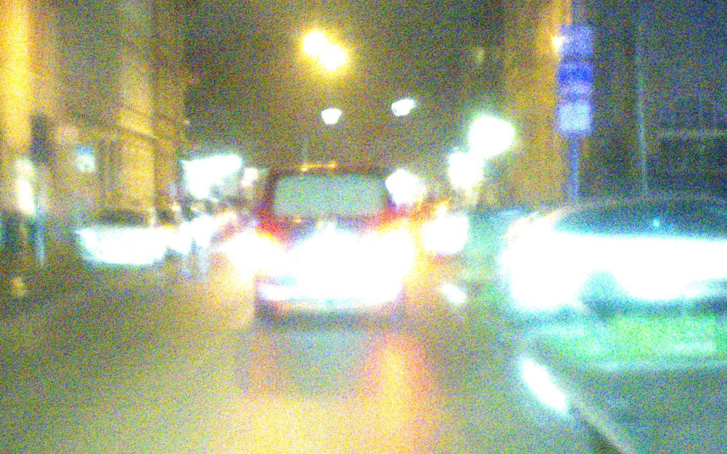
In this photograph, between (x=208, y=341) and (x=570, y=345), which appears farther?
(x=208, y=341)

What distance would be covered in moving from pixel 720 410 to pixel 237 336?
12.1 metres

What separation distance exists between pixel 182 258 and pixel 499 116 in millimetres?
26008

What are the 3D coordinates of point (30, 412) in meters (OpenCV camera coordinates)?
(-2.43, 1.35, 13.08)

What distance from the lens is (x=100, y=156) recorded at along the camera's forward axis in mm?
57180

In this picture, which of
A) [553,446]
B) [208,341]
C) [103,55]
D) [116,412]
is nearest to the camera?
[553,446]

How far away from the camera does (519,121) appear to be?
212ft

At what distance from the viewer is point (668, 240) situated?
2160 cm

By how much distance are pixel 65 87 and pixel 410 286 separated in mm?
35437

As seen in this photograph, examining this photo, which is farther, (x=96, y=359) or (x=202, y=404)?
(x=96, y=359)

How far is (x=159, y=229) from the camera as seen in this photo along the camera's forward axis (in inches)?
1623

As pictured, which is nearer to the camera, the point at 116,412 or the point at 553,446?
the point at 553,446

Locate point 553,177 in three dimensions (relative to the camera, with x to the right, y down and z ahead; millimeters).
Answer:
(5848, -1498, 55027)

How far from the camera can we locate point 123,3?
68378 mm

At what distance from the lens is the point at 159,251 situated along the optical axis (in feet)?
135

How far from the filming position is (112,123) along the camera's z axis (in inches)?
2251

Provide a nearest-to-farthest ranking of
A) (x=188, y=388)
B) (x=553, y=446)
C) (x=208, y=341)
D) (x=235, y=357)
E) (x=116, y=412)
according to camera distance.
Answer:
1. (x=553, y=446)
2. (x=116, y=412)
3. (x=188, y=388)
4. (x=235, y=357)
5. (x=208, y=341)

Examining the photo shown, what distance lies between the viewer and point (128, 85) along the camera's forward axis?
70426 millimetres

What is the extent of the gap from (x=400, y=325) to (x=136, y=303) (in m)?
20.7

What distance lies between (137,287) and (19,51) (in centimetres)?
1044

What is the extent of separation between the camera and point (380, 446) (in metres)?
11.3

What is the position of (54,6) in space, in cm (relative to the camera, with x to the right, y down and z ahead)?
(-920, -651, 5327)

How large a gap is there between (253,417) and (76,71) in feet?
148
